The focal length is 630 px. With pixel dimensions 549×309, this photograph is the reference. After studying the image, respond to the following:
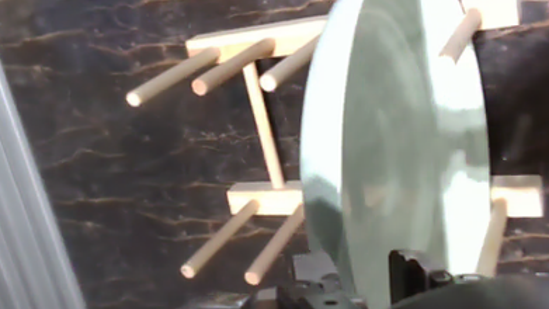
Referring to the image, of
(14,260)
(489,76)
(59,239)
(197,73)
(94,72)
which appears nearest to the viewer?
(489,76)

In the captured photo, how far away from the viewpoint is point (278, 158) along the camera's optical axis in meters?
0.459

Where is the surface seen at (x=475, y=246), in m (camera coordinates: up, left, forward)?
(-0.054, -0.119, 0.386)

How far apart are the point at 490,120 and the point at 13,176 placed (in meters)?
0.429

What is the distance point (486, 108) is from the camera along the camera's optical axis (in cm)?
38.4

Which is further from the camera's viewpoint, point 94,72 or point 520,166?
point 94,72

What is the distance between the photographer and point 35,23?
0.501 metres

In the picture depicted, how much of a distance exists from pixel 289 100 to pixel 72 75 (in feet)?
0.626

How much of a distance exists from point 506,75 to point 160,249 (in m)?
0.317

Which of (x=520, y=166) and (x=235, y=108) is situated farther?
(x=235, y=108)

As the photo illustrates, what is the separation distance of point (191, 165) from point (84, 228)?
14.8cm

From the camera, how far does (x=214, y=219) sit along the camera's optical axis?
50.9 cm

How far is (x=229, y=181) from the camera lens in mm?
487

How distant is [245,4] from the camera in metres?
0.420

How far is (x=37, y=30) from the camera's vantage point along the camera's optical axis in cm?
50.3

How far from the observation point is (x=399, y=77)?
0.328 meters

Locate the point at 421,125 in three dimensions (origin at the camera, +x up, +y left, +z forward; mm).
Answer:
(16, -81, 352)

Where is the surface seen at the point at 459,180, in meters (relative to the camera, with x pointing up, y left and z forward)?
(-0.015, -0.109, 0.380)

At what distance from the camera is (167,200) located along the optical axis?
1.705 feet

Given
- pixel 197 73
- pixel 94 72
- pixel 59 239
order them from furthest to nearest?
1. pixel 59 239
2. pixel 94 72
3. pixel 197 73

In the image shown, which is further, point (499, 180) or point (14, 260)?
point (14, 260)

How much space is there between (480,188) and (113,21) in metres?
0.284

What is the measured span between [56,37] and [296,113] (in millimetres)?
209
